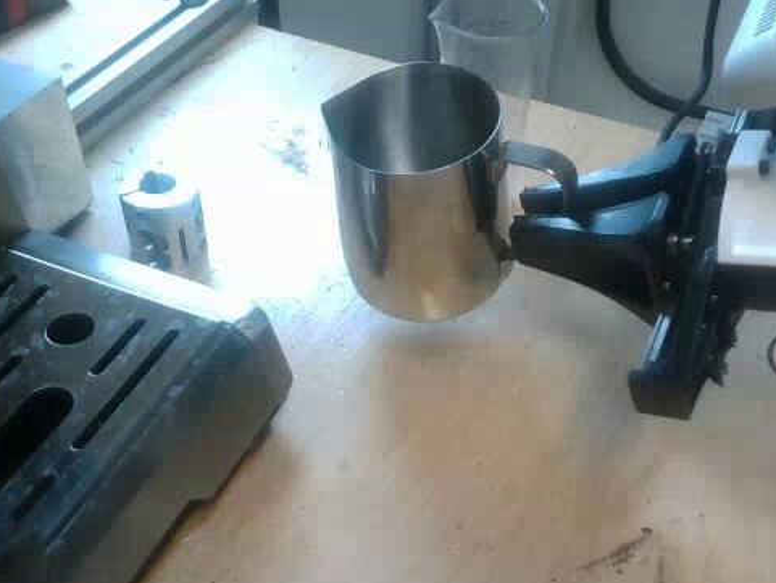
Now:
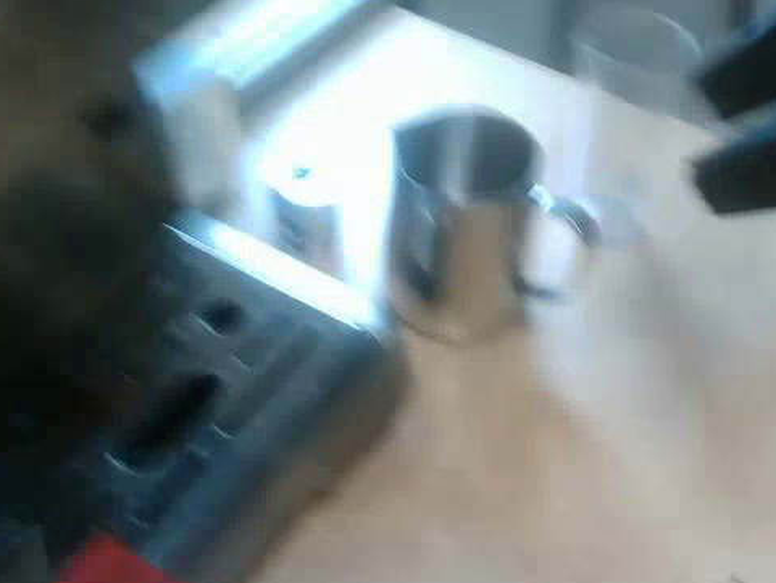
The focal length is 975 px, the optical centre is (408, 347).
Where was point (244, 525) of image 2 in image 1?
[108, 545]
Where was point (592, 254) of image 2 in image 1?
hidden
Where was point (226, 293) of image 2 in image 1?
[71, 303]
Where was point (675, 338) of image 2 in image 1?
[561, 307]
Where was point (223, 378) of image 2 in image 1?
[71, 391]
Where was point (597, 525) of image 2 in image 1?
[500, 501]
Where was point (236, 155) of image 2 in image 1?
[84, 175]
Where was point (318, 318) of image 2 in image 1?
[176, 319]
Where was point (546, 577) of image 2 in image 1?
[450, 561]
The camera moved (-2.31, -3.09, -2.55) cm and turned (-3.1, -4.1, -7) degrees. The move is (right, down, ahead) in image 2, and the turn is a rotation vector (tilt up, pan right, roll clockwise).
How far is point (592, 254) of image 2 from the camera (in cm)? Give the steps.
In image 1: hidden, so can't triangulate
Depth by eye ≈ 55.8 cm
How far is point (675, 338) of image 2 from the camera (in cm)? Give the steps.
In image 1: (561, 307)
Lens distortion: small
With the camera's turn undone = (561, 307) rotated by (3.1, 4.1, 7) degrees = (641, 277)
Parallax in y = 277 - 338 = -61 px
Pixels from centre = 277 - 347 = -70 px
Depth = (focal length * move down - pixels from centre * move ahead) / parallax = (975 * (-3.09) - (-70) * (-2.55)) / (-61) = (-3012.75 - 178.5) / (-61) = -3191.25 / (-61) = 52.3 cm
